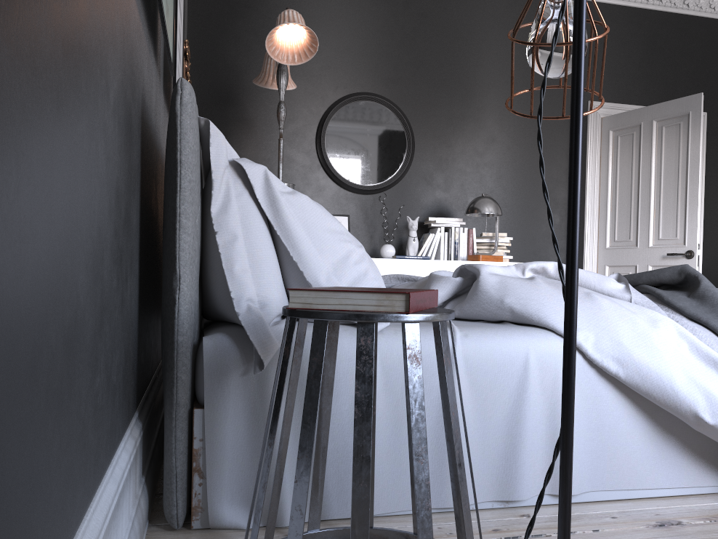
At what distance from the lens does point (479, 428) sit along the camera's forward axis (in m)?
2.04

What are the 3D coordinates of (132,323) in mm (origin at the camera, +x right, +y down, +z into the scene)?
(-625, 149, 1781)

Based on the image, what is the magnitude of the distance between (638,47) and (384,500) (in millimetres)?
6152

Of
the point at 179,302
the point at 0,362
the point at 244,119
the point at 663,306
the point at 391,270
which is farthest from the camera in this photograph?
the point at 244,119

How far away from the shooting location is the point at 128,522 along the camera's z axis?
155 cm

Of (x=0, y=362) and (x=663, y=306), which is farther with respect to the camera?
(x=663, y=306)

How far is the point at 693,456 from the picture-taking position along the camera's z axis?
2.23 metres

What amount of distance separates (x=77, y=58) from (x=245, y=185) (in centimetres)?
107

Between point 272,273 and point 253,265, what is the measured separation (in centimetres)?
7

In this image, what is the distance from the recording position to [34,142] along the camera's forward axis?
0.74 meters

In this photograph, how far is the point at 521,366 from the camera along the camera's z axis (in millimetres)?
2074

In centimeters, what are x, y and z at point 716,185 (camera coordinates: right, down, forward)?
(379, -88, 682)

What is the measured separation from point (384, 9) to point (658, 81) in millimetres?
2960

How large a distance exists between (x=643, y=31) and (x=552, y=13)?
6.40 m

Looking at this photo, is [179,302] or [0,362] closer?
[0,362]

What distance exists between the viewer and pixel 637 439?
217 centimetres

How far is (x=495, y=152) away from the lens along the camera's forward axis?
623cm

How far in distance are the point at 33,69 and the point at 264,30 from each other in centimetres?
535

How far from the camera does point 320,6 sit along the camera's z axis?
19.1 ft

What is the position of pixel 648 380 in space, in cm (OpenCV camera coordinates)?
(94, 36, 207)

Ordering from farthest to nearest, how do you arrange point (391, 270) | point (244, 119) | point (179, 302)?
1. point (244, 119)
2. point (391, 270)
3. point (179, 302)

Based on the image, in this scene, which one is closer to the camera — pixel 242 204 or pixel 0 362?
pixel 0 362

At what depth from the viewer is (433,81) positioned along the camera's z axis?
6.08m
